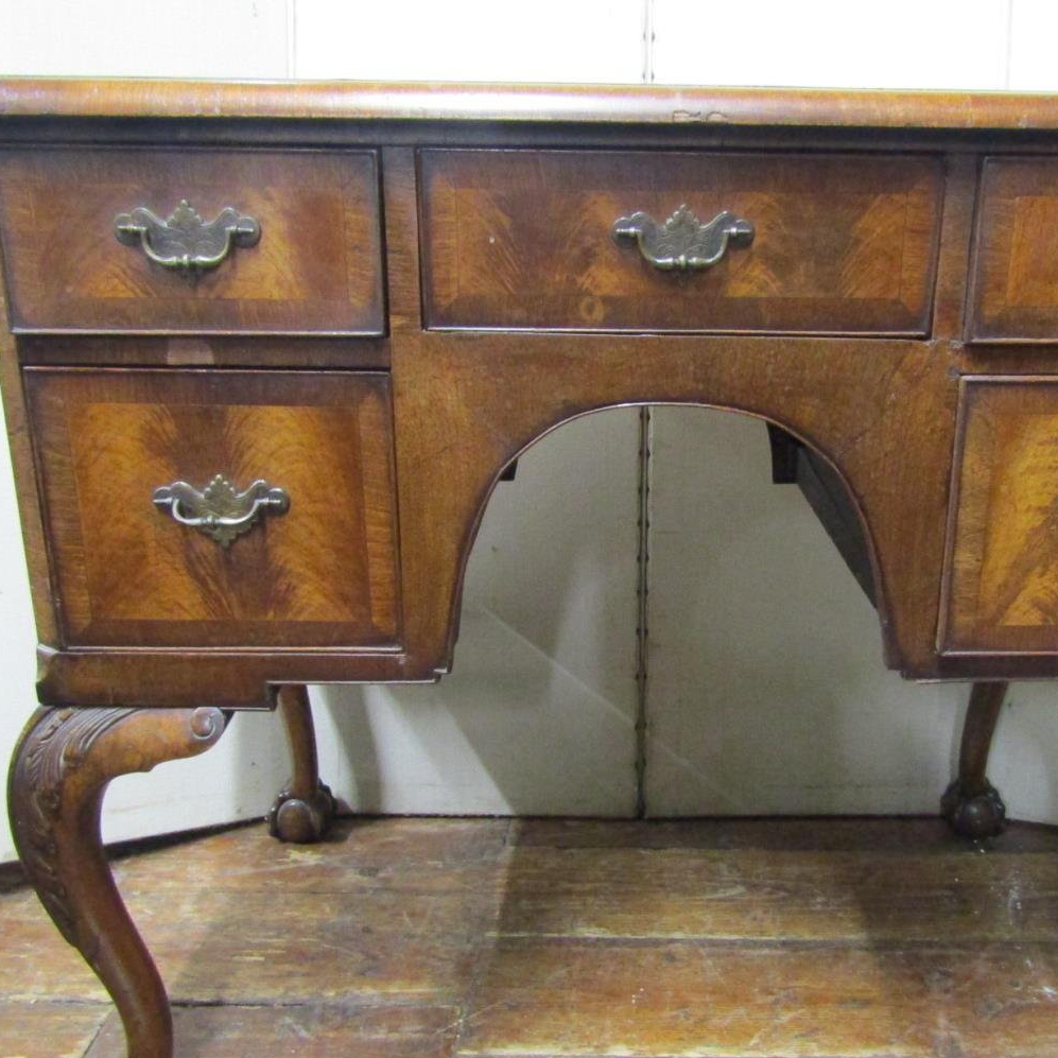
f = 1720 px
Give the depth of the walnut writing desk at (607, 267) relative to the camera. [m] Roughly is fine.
The walnut writing desk at (607, 267) appears at a camera distance of 1.24 m.
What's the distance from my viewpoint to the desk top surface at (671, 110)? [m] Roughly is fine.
In this image, the depth of the desk top surface at (671, 110) is roughly 1.18 m.
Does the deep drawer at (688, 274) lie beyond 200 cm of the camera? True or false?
false
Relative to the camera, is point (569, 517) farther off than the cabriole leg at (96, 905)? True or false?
true
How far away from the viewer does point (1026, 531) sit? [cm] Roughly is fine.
Point (1026, 531) appears at a camera distance of 130 cm.
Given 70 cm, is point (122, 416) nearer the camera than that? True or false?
false
